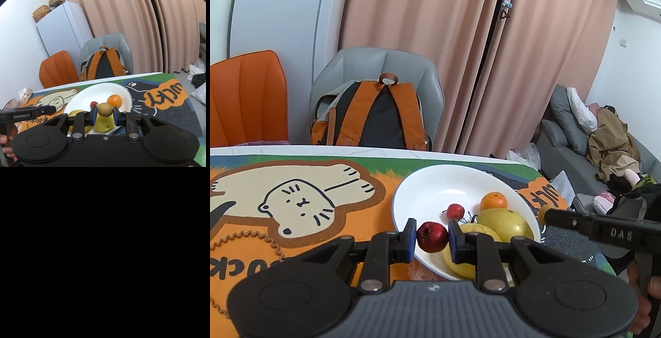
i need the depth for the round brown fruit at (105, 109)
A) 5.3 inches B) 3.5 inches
A
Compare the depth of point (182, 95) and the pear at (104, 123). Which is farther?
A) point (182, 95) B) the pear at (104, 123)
A
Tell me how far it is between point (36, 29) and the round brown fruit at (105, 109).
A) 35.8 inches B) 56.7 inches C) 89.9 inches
B
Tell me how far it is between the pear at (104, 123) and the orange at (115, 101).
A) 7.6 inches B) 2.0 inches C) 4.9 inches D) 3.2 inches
D
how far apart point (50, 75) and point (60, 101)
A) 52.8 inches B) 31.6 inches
B
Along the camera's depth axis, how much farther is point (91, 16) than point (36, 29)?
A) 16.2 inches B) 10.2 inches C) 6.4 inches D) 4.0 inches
B
